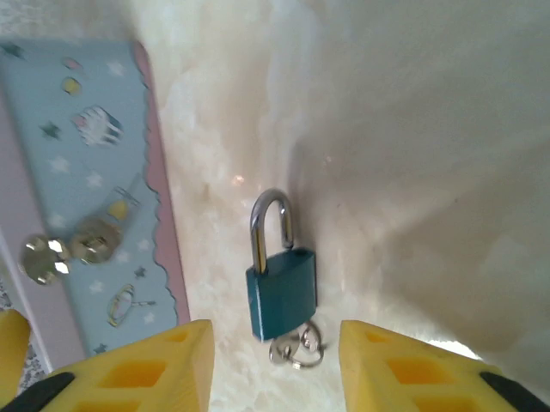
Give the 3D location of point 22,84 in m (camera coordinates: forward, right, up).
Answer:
(0.123, -0.093, 0.046)

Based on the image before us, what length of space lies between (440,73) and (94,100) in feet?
0.44

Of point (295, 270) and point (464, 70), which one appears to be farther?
point (295, 270)

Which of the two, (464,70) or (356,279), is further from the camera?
(356,279)

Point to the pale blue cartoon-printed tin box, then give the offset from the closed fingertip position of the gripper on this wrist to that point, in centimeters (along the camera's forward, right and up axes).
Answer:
(87, 197), offset (5.6, -8.4, 4.1)

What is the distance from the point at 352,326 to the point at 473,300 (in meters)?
0.03

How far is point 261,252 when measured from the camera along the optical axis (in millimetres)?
107

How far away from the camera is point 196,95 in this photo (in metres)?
0.14

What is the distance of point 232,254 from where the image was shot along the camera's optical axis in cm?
15.4

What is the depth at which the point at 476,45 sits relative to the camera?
6.7 cm

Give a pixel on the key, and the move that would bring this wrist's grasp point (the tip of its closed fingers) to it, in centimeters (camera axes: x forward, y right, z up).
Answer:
[294,347], offset (4.4, 0.7, -2.1)

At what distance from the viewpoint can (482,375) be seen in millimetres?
62

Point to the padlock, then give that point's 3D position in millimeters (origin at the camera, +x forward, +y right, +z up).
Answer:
(283, 293), at (108, 3, -27)

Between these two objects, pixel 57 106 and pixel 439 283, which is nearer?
pixel 439 283

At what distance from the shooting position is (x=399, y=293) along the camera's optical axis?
9.7cm

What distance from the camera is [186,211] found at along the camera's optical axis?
0.17 meters

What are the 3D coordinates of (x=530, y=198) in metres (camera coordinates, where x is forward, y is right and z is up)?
(0.068, 0.052, 0.002)

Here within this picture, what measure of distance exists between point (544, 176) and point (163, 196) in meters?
0.16

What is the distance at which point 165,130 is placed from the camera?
164 mm
